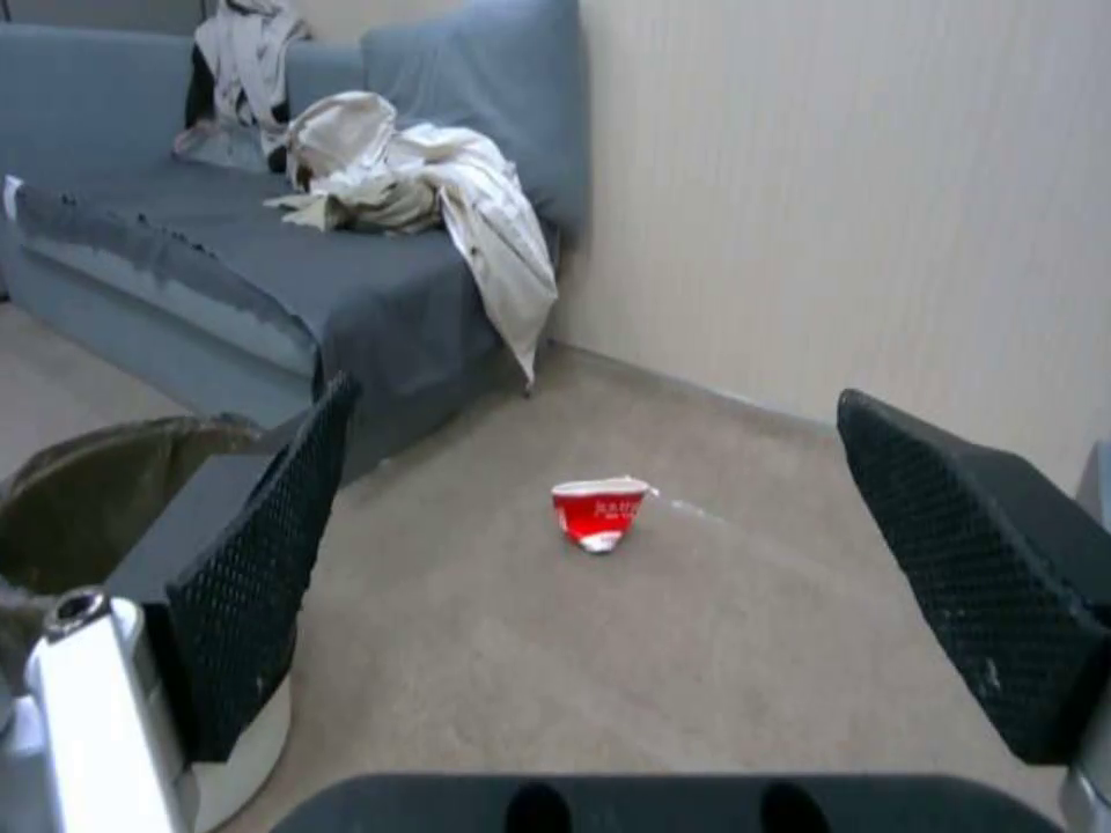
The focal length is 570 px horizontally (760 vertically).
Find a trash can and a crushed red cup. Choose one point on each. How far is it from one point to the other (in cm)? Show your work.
Trash can: pixel (82, 501), depth: about 59.2 cm
Crushed red cup: pixel (596, 510), depth: about 93.3 cm
Gap across the image: about 56.6 cm
Depth gap = 93.3 - 59.2 = 34.1 cm
Distance = sqrt(gap across the image^2 + depth gap^2) = sqrt(56.6^2 + 34.1^2) = 66.1 cm
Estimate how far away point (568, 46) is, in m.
1.284
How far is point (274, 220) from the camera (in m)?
1.221
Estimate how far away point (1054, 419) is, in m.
1.093
